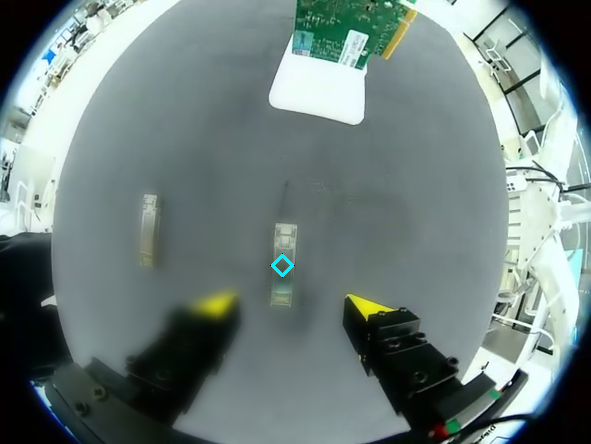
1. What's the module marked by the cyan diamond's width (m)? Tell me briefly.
Close to 0.016 m.
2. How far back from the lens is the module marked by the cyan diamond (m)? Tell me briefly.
0.132 m.
